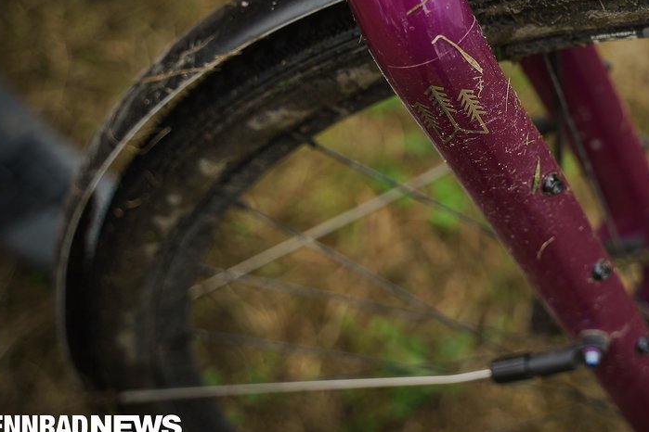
Would the gold pine tree decal at pixel (451, 113) go between two walls 2.9 inches apart?
Answer:
yes
I want to know how far the gold pine tree decal at pixel (451, 113) is from the camera. Answer in a sentence.
Answer:
From the lens, the gold pine tree decal at pixel (451, 113) is about 22 inches away.
